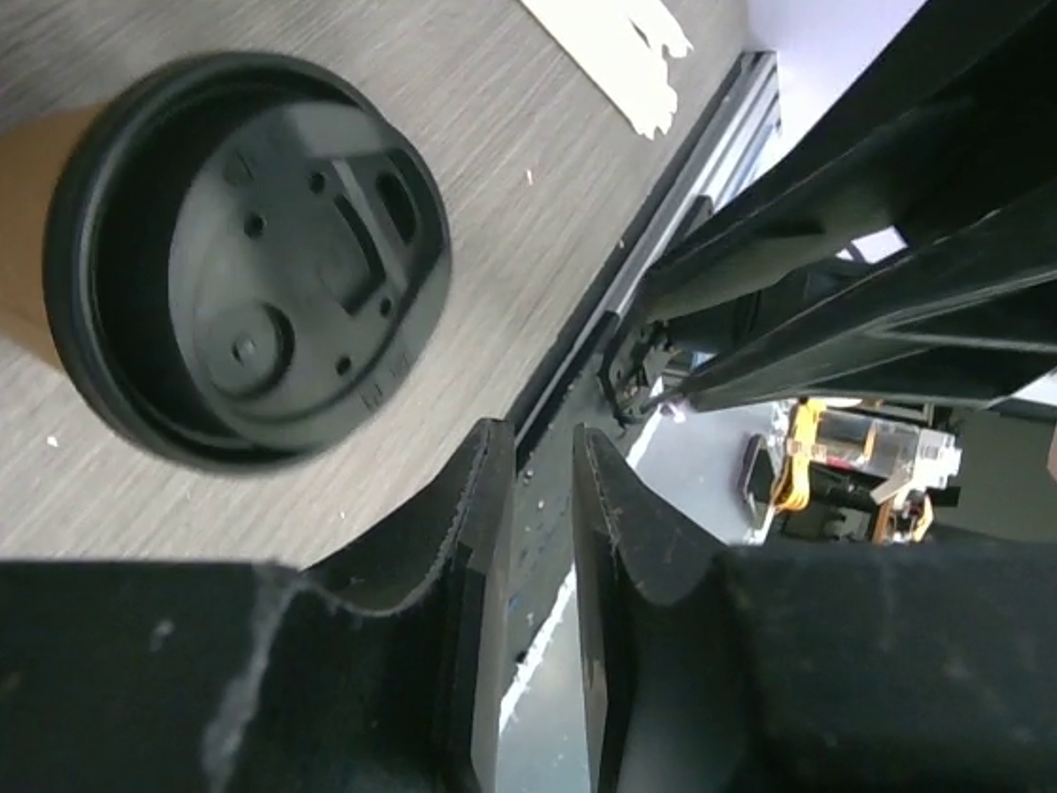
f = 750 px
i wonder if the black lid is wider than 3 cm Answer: Yes.
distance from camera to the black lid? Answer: Around 13.5 cm.
